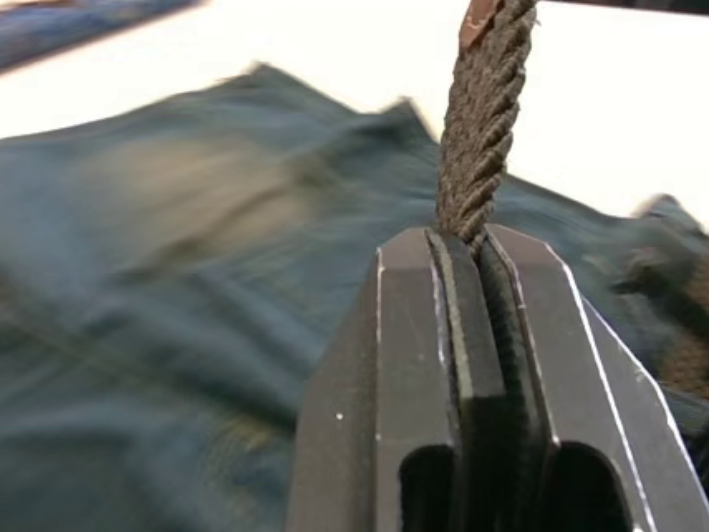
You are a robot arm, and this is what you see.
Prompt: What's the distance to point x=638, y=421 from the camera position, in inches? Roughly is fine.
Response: 2 in.

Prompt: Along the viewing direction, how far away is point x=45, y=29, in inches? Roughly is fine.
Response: 22 in.

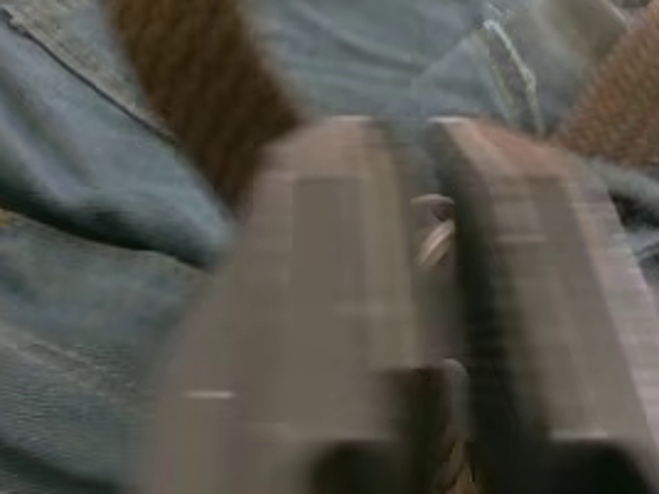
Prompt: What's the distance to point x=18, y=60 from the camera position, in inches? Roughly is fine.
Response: 12 in.

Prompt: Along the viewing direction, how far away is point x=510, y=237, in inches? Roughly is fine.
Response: 3 in.

